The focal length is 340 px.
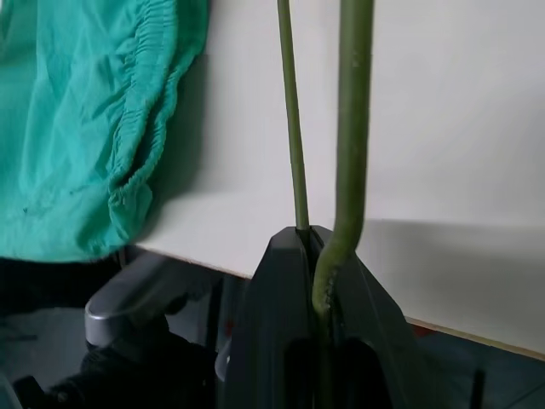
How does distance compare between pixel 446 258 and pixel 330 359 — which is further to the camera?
pixel 446 258

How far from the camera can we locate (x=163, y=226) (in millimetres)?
186

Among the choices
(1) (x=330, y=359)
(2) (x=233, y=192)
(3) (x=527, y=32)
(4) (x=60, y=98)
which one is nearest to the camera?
(1) (x=330, y=359)

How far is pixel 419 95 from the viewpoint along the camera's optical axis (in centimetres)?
11.8

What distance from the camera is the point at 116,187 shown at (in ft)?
0.568

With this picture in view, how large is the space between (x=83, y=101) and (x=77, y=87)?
17mm

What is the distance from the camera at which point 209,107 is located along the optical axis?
0.172m

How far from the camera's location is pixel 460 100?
111mm

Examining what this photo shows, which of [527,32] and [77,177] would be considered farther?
[77,177]

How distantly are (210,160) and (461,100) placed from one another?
0.365ft

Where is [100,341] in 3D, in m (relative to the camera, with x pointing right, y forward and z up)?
(-0.203, 0.404, -0.165)

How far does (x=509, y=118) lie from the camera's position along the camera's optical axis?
0.342ft

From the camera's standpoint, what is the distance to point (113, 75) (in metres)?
0.200

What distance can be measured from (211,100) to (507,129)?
0.418 ft

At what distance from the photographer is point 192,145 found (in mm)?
177

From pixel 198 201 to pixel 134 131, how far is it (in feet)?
0.156

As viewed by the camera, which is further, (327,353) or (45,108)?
(45,108)

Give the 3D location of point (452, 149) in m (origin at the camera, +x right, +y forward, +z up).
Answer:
(0.062, 0.111, 0.019)

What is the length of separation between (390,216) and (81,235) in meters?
0.169

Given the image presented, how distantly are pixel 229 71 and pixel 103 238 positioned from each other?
11.7cm

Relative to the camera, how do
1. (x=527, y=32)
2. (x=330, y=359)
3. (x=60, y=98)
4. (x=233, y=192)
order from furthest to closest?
(x=60, y=98) > (x=233, y=192) > (x=527, y=32) > (x=330, y=359)

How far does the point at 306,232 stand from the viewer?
0.301ft

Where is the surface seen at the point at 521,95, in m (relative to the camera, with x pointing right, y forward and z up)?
(0.079, 0.103, 0.035)
